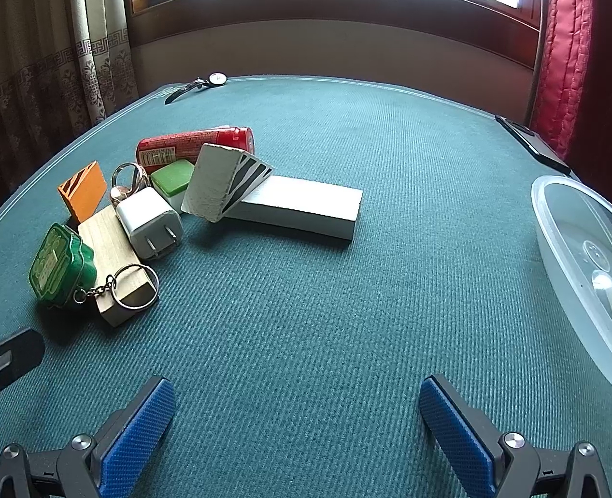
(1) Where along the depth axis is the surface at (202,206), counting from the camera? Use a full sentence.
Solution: Along the camera's viewing axis, the surface at (202,206) is 15.7 cm out.
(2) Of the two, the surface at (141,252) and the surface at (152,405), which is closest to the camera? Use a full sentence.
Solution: In the depth comparison of the surface at (141,252) and the surface at (152,405), the closer one is the surface at (152,405).
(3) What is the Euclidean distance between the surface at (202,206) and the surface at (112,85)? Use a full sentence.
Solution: Measured in 3D, the distance from the surface at (202,206) to the surface at (112,85) is 81.7 cm.
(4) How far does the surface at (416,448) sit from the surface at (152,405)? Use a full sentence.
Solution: As the crow flies, the surface at (152,405) to the surface at (416,448) is 9.8 cm.
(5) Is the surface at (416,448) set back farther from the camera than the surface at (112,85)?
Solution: no
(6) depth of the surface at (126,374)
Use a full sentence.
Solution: The camera is separated from the surface at (126,374) by 10.6 cm.
